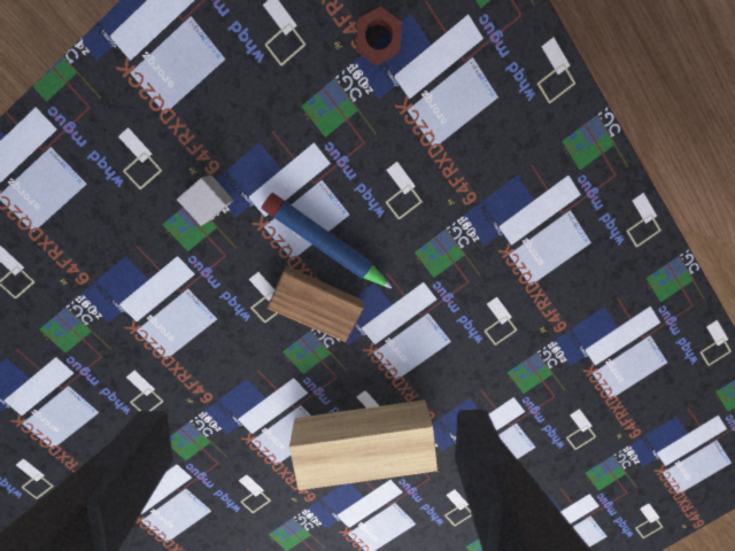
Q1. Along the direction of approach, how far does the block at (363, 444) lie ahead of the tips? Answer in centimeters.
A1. The block at (363, 444): 23.3 cm.

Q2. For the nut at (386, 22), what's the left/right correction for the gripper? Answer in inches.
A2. My estimate is 1.3 in to the right.

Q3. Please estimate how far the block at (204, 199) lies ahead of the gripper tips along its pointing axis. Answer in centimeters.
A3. About 24.0 cm.

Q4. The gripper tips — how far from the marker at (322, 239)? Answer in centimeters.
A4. Distance is 25.5 cm.

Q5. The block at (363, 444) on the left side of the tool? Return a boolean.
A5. false

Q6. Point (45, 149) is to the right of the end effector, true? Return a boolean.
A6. false

